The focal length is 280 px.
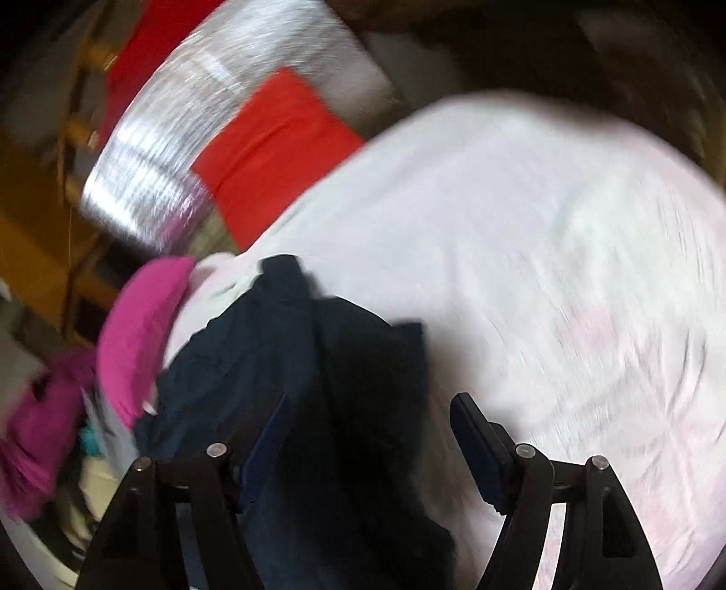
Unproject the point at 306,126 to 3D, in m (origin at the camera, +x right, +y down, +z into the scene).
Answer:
(-0.145, -0.457, 0.538)

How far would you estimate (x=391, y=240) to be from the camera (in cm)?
29.2

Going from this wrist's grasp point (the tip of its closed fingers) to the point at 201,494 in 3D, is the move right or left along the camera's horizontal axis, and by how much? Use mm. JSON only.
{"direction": "left", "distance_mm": 43}

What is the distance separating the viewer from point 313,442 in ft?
0.537

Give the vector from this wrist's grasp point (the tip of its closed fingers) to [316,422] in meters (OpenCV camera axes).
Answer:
(-0.034, 0.033, 0.043)

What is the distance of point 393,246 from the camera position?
287 mm

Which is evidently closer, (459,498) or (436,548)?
(436,548)

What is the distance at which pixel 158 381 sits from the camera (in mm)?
308

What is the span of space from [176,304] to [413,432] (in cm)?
54.1

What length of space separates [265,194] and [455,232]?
20.14 inches

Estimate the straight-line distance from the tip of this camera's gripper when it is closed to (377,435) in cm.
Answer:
4.6

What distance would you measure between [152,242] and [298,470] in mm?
1033

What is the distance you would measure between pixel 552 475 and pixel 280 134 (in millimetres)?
748

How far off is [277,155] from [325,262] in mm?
417

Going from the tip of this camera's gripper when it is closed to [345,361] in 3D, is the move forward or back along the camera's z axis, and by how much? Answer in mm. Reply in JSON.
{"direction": "forward", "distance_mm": 65}

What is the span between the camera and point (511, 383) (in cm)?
16.0

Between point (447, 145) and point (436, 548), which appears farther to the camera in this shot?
point (447, 145)

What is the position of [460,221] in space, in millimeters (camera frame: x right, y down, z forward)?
(92, -95, 251)

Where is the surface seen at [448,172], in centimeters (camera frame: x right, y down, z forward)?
(10.0, -18.1, 30.1)

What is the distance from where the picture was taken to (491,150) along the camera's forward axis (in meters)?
0.278

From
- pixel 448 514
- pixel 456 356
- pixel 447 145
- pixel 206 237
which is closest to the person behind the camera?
pixel 448 514

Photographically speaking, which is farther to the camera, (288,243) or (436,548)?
(288,243)

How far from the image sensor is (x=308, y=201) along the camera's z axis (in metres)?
0.493

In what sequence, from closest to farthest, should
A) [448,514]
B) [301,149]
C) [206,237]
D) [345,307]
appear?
[448,514] → [345,307] → [301,149] → [206,237]

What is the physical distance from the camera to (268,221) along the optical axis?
58.0 cm

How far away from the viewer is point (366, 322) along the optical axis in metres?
0.204

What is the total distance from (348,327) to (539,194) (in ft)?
0.720
